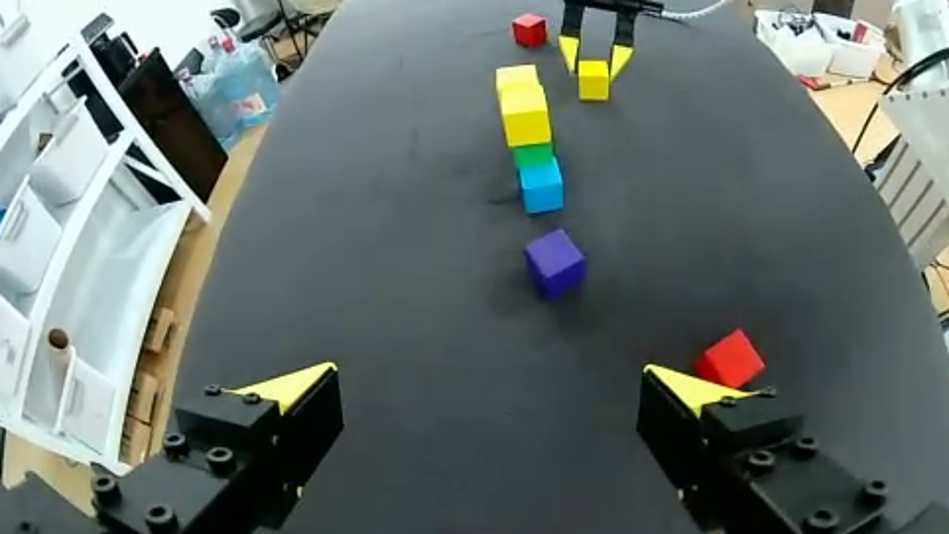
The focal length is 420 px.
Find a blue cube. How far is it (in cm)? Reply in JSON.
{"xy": [540, 180], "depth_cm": 31.0}
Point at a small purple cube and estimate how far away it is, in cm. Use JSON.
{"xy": [558, 265], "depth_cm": 26.5}
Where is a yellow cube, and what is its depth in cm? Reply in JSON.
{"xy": [522, 103], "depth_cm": 27.7}
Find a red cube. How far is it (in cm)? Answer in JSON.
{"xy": [729, 363], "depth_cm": 20.3}
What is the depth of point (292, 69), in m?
2.27
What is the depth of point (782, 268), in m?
0.26
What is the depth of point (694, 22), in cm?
49.3
